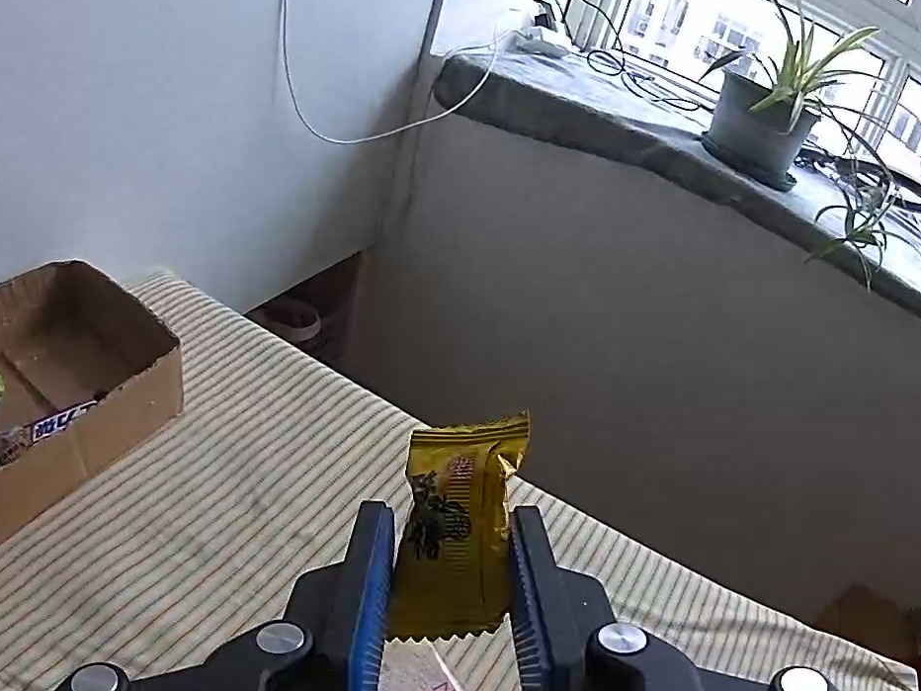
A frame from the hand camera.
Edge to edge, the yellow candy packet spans 0.7in.
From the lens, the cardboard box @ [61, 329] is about 17.5in away.
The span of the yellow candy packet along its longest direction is 1.6in.
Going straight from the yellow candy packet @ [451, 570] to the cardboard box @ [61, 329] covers 18.6in.
